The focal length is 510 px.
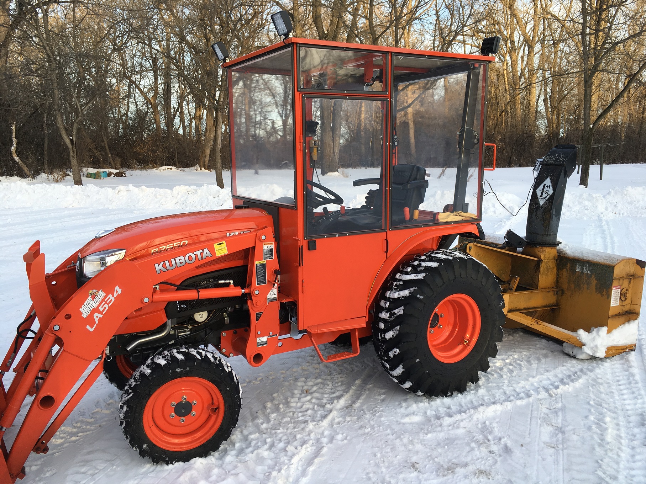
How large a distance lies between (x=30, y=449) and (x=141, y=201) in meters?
10.9

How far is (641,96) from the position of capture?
105ft

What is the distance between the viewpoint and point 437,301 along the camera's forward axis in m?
3.62

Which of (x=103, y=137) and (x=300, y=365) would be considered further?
(x=103, y=137)

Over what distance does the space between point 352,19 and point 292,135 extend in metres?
13.2

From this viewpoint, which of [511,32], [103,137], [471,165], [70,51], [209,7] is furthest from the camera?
[511,32]

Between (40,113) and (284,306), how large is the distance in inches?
816

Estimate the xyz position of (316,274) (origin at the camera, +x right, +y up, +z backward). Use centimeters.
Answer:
(-4, -21, -334)

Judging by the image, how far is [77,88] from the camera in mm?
17875

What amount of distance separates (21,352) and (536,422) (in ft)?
14.4

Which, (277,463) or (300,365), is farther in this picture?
(300,365)

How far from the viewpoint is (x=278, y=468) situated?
2.95 metres

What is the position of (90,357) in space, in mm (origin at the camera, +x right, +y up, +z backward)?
(-1286, -637, -2801)

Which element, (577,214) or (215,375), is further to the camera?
(577,214)

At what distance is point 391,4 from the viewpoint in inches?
562

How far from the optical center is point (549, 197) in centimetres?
469

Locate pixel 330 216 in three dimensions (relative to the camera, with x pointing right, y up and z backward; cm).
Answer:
(5, 17, -339)

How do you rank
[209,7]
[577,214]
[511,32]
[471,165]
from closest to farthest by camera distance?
[471,165] < [577,214] < [209,7] < [511,32]

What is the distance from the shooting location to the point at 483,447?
3150 mm

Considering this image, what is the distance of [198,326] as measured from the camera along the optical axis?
3.37m

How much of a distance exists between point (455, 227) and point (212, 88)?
12.0m

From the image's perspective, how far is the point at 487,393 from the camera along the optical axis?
12.5 feet

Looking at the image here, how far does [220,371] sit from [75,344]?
0.82m
